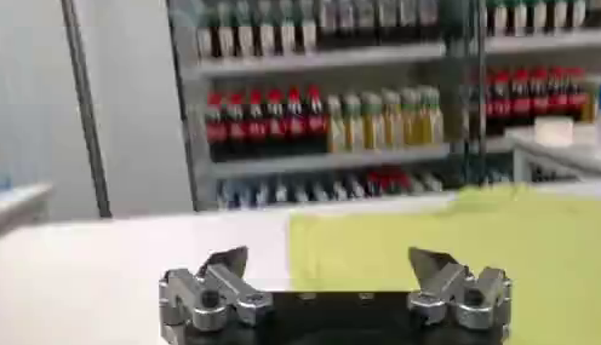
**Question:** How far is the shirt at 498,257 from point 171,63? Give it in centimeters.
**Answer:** About 178.7 centimeters apart.

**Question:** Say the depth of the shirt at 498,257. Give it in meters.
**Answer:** It's roughly 0.472 meters from the lens.

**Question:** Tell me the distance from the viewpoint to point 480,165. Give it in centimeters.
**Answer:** Roughly 133.4 centimeters from the viewpoint.

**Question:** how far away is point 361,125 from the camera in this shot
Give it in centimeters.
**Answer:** Close to 140.6 centimeters.

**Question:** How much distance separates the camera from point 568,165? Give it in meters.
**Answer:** I'd say 0.991 meters.

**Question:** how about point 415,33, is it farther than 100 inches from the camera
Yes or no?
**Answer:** no

